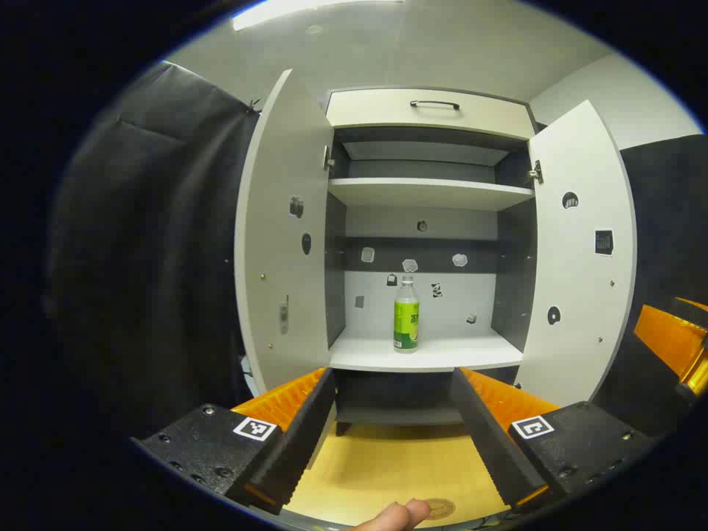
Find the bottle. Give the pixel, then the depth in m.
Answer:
[405,316], 0.518 m

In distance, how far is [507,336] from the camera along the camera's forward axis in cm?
52.2

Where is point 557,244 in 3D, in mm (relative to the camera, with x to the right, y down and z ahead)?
(369, -48, 311)

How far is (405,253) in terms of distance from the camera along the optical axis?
692mm

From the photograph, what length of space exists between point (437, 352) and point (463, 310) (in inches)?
8.73

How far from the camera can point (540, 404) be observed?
0.227 feet

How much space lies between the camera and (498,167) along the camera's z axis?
0.572 m

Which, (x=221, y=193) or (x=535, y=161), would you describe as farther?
(x=221, y=193)

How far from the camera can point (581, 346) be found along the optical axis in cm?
21.1

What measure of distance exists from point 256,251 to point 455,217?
0.608 metres

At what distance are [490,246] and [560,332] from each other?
1.401 feet

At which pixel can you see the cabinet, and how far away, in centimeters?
(431, 243), 67.8 centimeters

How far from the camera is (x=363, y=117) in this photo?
43.7cm

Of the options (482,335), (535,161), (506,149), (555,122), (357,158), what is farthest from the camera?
(357,158)

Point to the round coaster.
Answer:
(438, 508)

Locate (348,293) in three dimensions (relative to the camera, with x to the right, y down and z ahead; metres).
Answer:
(-0.018, 0.100, 0.729)

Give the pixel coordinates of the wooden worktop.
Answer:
(394, 464)

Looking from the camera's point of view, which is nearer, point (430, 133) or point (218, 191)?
point (430, 133)

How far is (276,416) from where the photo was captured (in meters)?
0.087

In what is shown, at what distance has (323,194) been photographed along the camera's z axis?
17.82 inches

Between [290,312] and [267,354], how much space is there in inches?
3.46
